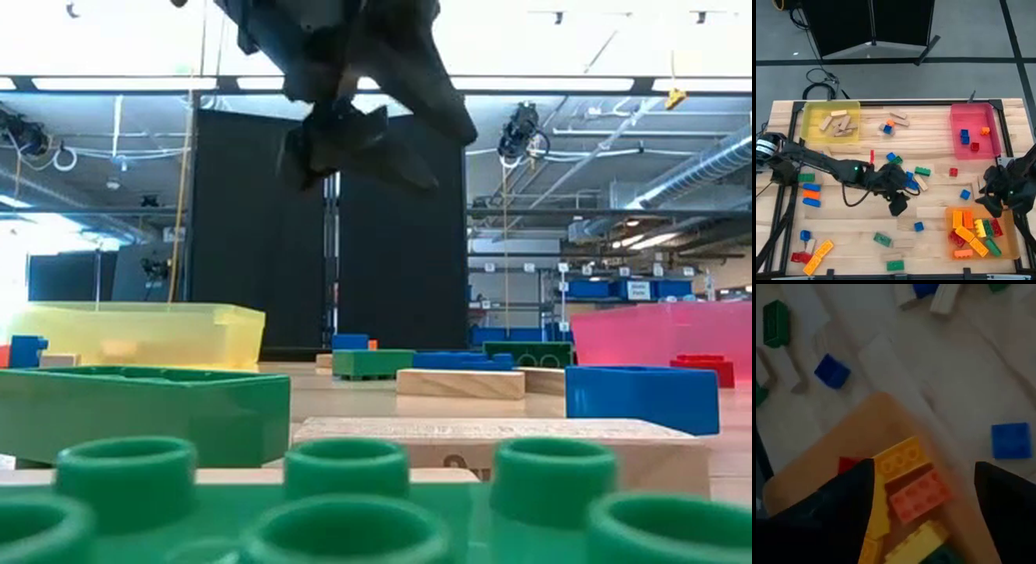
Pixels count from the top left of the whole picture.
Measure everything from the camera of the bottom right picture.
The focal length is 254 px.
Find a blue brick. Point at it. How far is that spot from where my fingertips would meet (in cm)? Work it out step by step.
Where the fingertips would meet: at (928, 468), depth ≈ 10.9 cm
Blue brick: at (1010, 440), depth ≈ 22.9 cm
Ahead = object depth - fingertip depth = 22.9 - 10.9 = 12.0 cm
Right of the fingertips ≈ 8.6 cm
Down from the fingertips ≈ -0.5 cm
Straight-line distance = √(ahead² + right² + down²) = √(12.0² + 8.6² + (-0.5)²) = 14.8 cm
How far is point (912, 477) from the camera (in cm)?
26.6
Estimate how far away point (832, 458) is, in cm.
30.0
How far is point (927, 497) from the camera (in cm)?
24.6
